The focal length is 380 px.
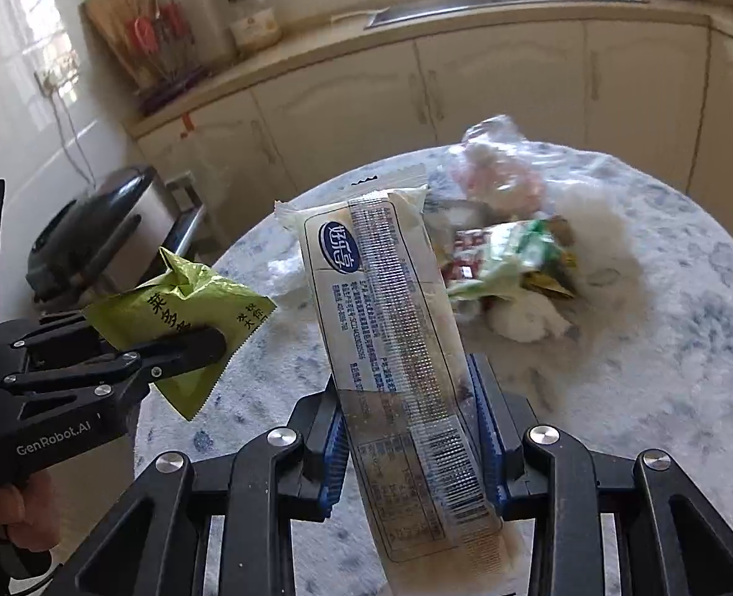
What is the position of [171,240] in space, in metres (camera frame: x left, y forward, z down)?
(0.423, 0.747, -0.114)

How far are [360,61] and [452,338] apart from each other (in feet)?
2.795

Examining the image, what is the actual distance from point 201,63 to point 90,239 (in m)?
0.884

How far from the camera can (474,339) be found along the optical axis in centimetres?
25.3

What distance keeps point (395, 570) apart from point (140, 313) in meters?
0.128

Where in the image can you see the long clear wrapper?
[391, 316]

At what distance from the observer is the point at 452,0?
35.03 inches

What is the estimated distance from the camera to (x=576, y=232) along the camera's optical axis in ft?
0.833

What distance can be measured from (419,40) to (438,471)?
873 mm

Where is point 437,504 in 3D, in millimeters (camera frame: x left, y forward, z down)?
(-17, 88, 54)

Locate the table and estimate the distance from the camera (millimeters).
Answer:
(696, 353), 182 millimeters

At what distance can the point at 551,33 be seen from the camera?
645 mm

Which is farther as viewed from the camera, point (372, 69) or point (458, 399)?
point (372, 69)

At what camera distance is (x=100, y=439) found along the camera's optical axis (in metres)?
0.111

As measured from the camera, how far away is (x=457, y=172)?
0.331 meters

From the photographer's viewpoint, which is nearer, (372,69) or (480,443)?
(480,443)

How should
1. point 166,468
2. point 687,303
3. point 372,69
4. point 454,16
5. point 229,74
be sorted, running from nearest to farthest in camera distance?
point 166,468 < point 687,303 < point 454,16 < point 372,69 < point 229,74

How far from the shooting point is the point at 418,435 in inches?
3.75

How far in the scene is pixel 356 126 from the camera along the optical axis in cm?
88.8
